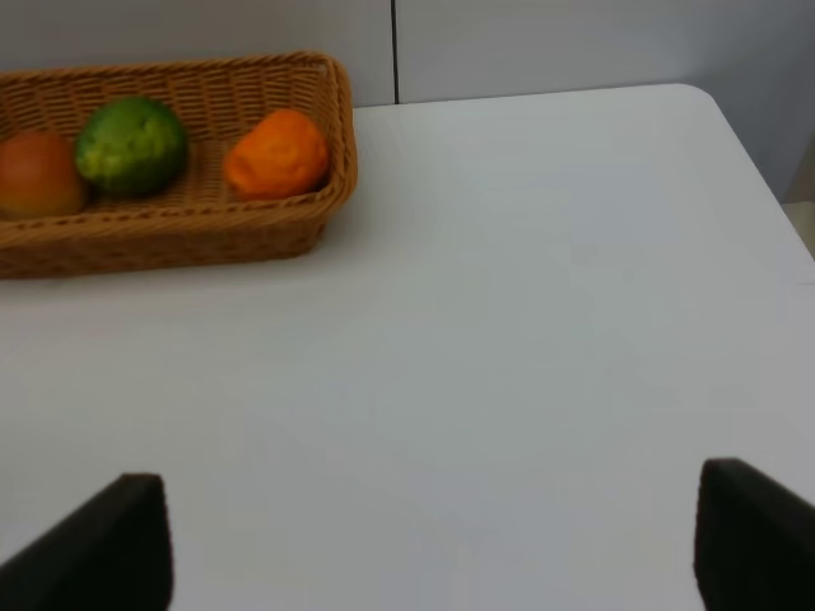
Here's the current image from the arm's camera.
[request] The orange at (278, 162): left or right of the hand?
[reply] From what I can see, left.
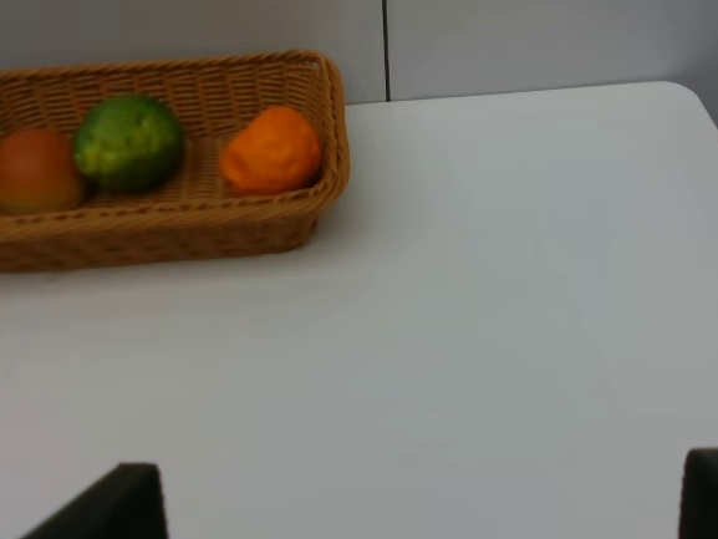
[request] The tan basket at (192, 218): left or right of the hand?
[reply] From what I can see, left.
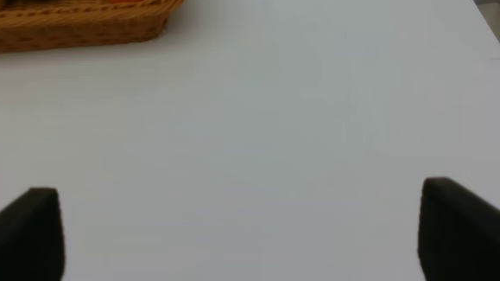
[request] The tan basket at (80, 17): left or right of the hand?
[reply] From what I can see, left.
